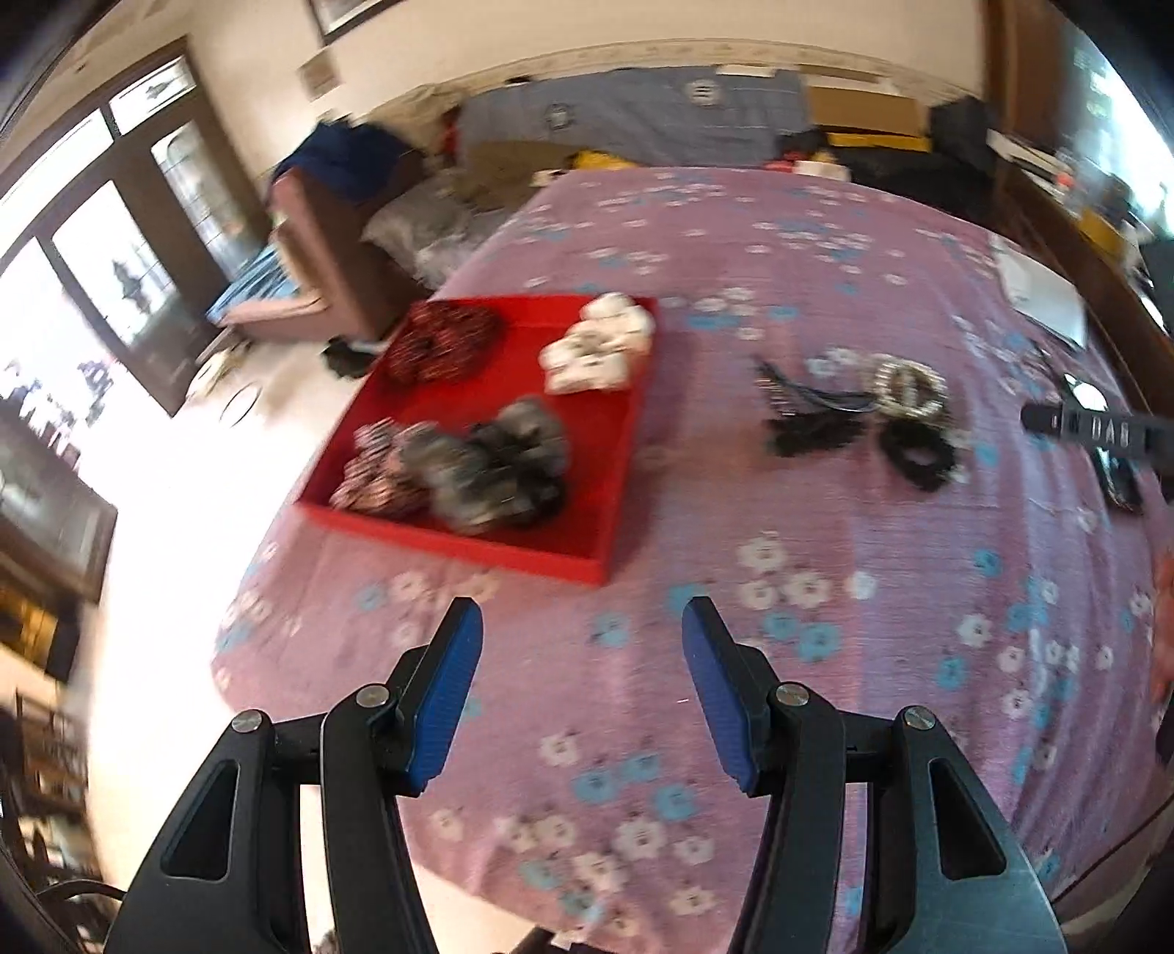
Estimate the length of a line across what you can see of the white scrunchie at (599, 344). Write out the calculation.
Actual size ≈ 8.9 cm
Edge pixels: (558, 395), (642, 308)
Size in pixels = √((642 − 558)² + (395 − 308)²) = 121 px
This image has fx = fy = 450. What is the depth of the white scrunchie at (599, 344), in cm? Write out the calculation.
Depth = focal length × actual size ÷ size in pixels = 450 × 8.9 ÷ 121 = 33.1 cm
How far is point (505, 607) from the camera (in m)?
0.260
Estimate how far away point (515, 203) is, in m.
1.403
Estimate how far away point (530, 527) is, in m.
0.273
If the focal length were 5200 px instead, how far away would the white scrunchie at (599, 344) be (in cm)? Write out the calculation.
Depth = focal length × actual size ÷ size in pixels = 5200 × 8.9 ÷ 121 = 382.5 cm
